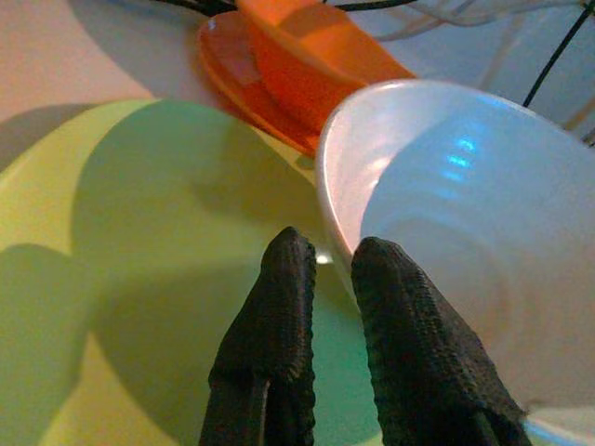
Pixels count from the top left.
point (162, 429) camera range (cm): 9.9
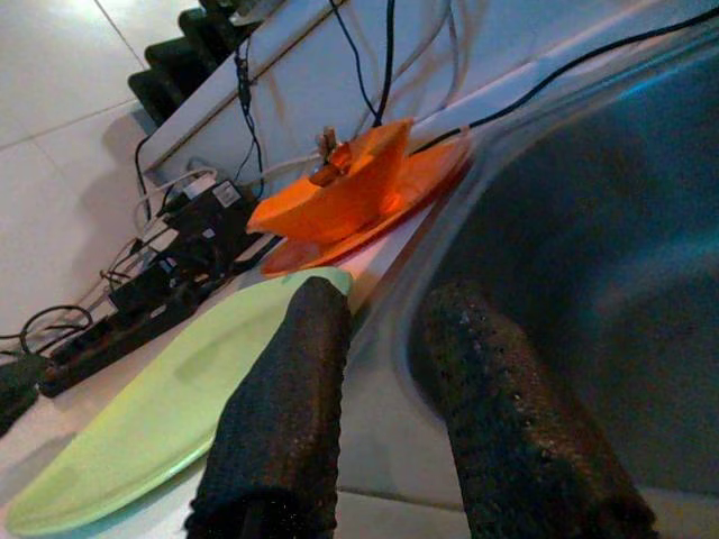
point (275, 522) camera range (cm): 5.4
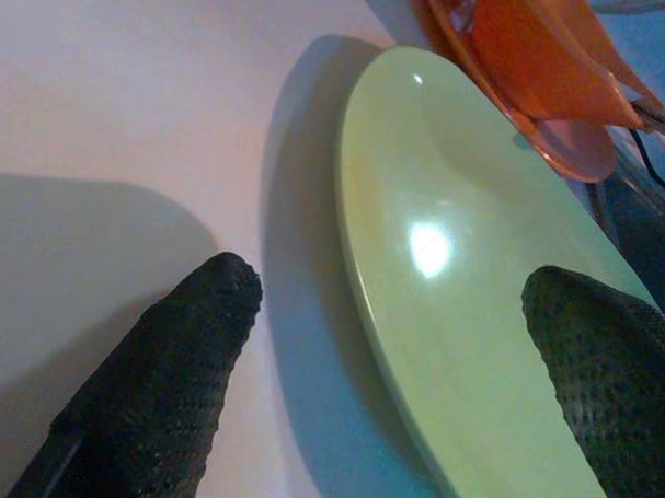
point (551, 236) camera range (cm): 24.5
